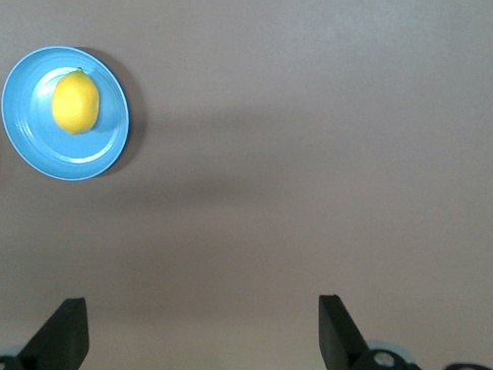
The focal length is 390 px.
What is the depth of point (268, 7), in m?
0.524
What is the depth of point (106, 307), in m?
0.678
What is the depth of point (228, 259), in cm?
62.3
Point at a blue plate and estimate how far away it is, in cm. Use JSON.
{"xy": [61, 156], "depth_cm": 61.0}
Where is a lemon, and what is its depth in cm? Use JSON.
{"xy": [75, 100], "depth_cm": 52.6}
